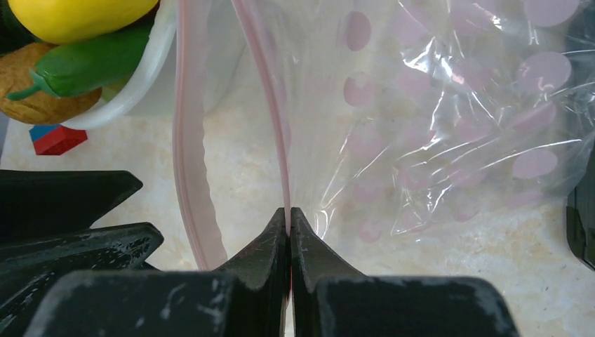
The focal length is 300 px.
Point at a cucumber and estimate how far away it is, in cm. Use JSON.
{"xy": [81, 66], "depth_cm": 18.9}
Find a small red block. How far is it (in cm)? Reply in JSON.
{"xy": [64, 137], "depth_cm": 40.7}
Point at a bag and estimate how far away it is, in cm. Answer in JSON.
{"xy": [428, 93], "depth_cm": 28.9}
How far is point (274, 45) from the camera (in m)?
0.332
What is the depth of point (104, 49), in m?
0.201
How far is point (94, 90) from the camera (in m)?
0.224
